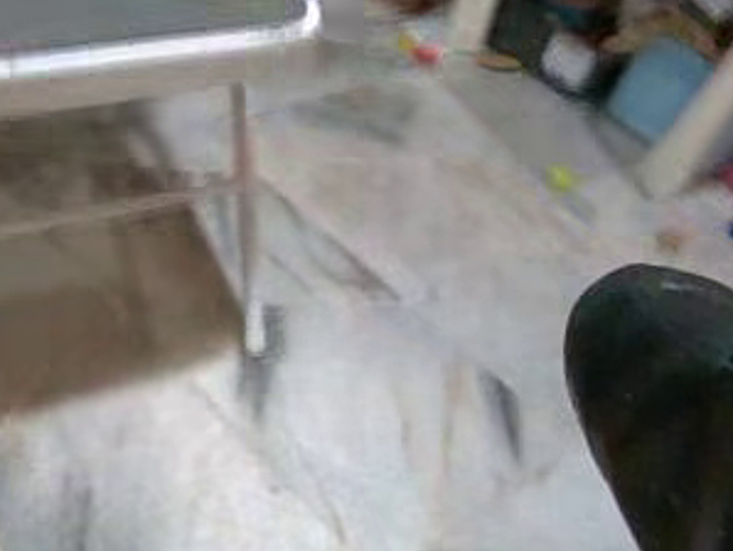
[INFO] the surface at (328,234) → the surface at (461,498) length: 37.8 cm
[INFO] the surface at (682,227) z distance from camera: 151.0 cm
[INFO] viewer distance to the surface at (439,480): 105.0 cm
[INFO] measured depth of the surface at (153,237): 115.5 cm
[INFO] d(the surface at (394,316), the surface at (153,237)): 29.6 cm
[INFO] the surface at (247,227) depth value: 104.0 cm
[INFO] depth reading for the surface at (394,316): 119.5 cm
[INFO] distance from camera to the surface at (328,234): 126.0 cm
